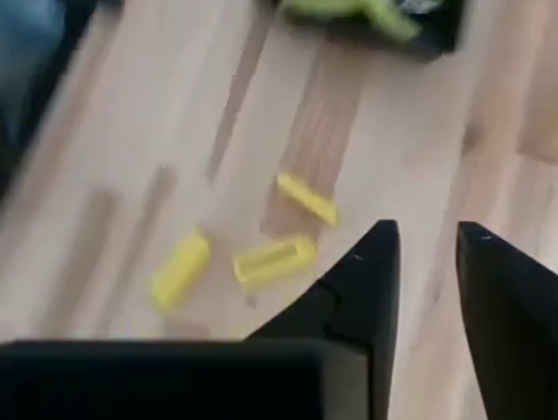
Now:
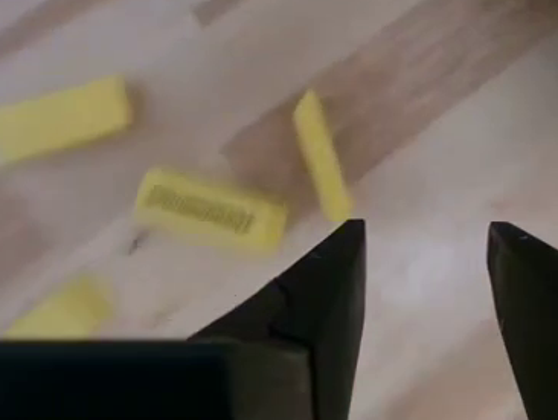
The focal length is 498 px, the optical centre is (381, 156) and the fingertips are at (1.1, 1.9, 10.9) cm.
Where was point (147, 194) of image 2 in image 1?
[239, 270]
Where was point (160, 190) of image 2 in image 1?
[243, 263]
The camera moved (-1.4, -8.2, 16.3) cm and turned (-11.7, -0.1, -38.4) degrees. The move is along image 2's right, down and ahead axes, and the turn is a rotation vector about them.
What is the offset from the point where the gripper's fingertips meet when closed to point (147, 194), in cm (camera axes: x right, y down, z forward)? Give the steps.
In image 1: (239, 270)
Lens distortion: small
Corrected for the turn = (239, 270) rotated by (11.7, 0.1, 38.4) degrees = (234, 63)
Parallax in y = 63 - 194 = -131 px
Pixels from centre = 63 - 156 = -93 px
Depth = (focal length * move down - pixels from centre * move ahead) / parallax = (498 * (-8.2) - (-93) * 16.3) / (-131) = (-4083.6 - (-1515.9)) / (-131) = -2567.7 / (-131) = 19.6 cm
Right of the camera = (x - centre x) * depth / focal length = (147 - 381) * 19.6 / 498 = -9.2 cm
Down from the camera = (y - centre y) * depth / focal length = (194 - 156) * 19.6 / 498 = 1.5 cm
From the fingertips = (right, down, depth) - fingertips = (-9.2, 1.5, 19.6) - (1.1, 1.9, 10.9) = (-10.3, -0.4, 8.7) cm
If I closed now, would that point be between the fingertips? no
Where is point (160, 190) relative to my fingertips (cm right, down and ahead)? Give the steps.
In image 1: (243, 263)
Lens distortion: small
Corrected for the turn = (243, 263) rotated by (11.7, 0.1, 38.4) degrees = (241, 60)
Parallax in y = 60 - 190 = -130 px
Pixels from centre = 60 - 156 = -96 px
Depth = (focal length * move down - pixels from centre * move ahead) / parallax = (498 * (-8.2) - (-96) * 16.3) / (-130) = (-4083.6 - (-1564.8)) / (-130) = -2518.8 / (-130) = 19.4 cm
Right of the camera = (x - centre x) * depth / focal length = (160 - 381) * 19.4 / 498 = -8.6 cm
Down from the camera = (y - centre y) * depth / focal length = (190 - 156) * 19.4 / 498 = 1.3 cm
From the fingertips = (right, down, depth) - fingertips = (-8.6, 1.3, 19.4) - (1.1, 1.9, 10.9) = (-9.7, -0.6, 8.5) cm
If I closed now, would that point be between the fingertips? no
